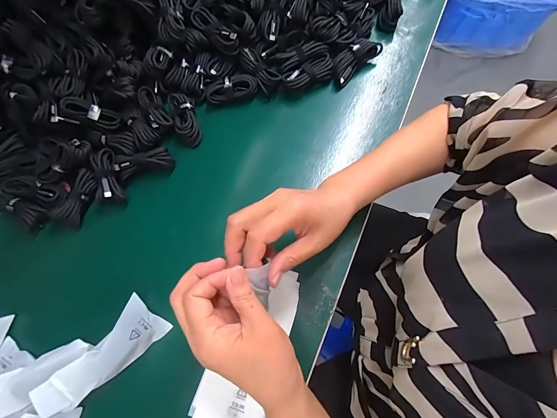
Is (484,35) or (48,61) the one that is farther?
(484,35)

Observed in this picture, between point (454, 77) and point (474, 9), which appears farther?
point (454, 77)

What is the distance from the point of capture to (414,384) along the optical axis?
237 millimetres

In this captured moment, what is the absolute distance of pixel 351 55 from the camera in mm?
444

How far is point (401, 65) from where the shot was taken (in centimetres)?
46.3

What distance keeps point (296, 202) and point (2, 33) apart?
18.23 inches

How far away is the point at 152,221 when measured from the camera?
17.13 inches

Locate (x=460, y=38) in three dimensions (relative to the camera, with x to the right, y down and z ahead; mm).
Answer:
(767, -720, 1272)

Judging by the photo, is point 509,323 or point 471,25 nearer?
point 509,323

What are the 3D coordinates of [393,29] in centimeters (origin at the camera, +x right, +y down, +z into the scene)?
(18.0, -28.1, 47.1)

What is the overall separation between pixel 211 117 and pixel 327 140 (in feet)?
0.581

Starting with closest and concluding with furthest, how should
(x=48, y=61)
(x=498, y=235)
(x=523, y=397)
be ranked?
(x=523, y=397) → (x=498, y=235) → (x=48, y=61)

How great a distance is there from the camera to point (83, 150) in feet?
1.303

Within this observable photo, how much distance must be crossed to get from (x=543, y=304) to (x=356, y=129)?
311 mm

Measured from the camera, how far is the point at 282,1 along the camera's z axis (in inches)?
17.02

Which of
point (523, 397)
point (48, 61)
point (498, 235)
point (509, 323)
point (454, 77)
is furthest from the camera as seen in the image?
point (454, 77)

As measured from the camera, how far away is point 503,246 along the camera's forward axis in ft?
0.729

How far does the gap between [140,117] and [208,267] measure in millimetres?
288

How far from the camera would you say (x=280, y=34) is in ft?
1.490

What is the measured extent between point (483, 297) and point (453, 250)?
5.1 cm

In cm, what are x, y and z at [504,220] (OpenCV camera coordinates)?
(18.1, 0.9, 24.1)

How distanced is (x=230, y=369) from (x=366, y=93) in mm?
408

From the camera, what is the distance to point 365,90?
454mm
